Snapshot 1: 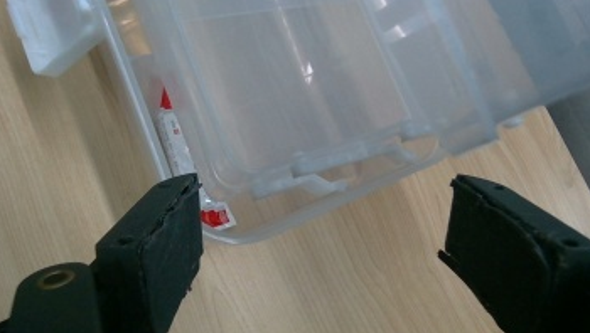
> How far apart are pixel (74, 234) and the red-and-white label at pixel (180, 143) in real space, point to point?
8.6 cm
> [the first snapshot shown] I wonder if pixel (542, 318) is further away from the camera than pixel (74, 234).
no
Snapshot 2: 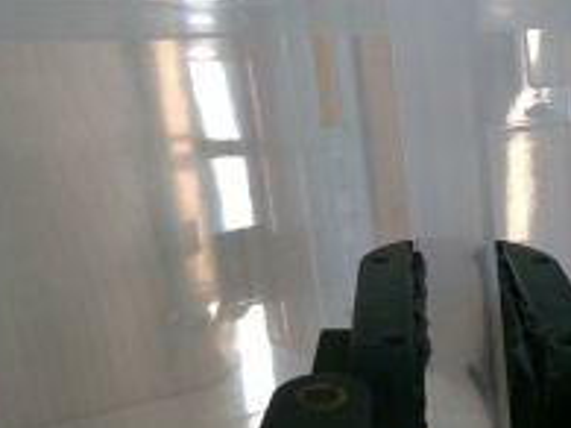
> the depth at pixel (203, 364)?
26.1 cm
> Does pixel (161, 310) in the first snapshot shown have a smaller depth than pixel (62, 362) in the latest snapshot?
yes
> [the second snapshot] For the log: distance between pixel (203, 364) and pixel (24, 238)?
8.0 cm
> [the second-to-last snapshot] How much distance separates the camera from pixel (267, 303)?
26.1 cm
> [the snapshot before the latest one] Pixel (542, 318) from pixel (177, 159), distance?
22.1 cm
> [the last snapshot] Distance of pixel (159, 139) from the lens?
26.1 cm
